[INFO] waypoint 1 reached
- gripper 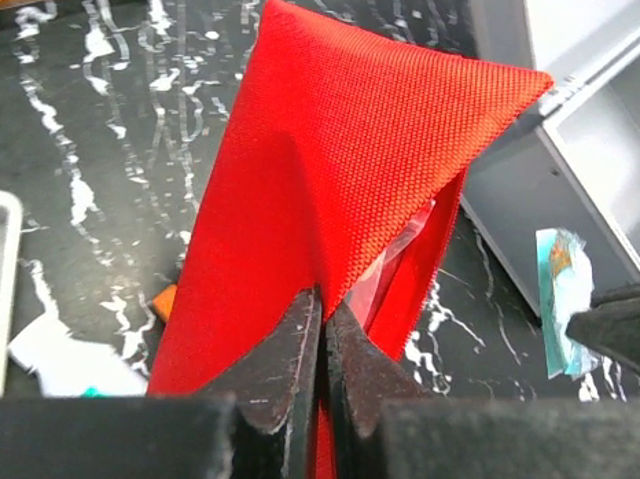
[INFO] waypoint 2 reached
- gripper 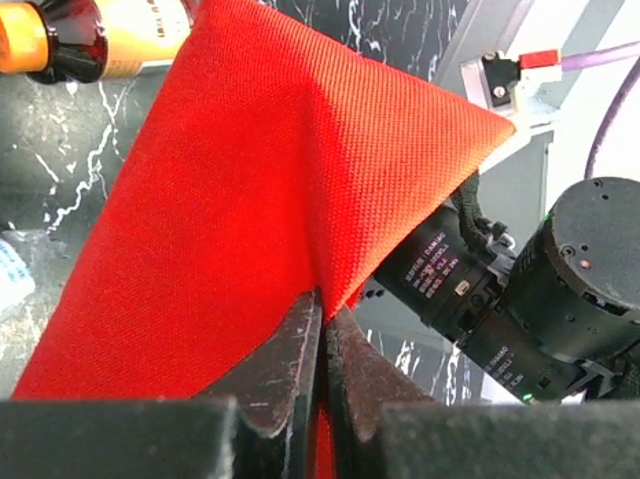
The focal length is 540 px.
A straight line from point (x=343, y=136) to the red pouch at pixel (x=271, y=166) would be 0.9 in long.
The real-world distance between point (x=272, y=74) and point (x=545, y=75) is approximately 6.2 in.
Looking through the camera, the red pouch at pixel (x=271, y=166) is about 6.1 in away.
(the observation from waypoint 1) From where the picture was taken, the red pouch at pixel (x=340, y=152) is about 5.7 in away.
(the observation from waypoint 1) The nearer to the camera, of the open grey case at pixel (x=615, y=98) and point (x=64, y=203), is point (x=64, y=203).
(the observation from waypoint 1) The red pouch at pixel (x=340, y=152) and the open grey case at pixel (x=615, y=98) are 20.0 in apart.
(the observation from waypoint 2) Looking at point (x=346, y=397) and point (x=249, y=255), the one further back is point (x=249, y=255).
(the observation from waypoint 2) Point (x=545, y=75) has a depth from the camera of 10.0 in.
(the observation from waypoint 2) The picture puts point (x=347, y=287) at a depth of 5.0 in.
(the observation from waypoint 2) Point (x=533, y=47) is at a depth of 18.4 in.
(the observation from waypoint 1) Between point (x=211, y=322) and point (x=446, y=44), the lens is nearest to point (x=211, y=322).
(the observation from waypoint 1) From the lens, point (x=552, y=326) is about 9.4 in away.
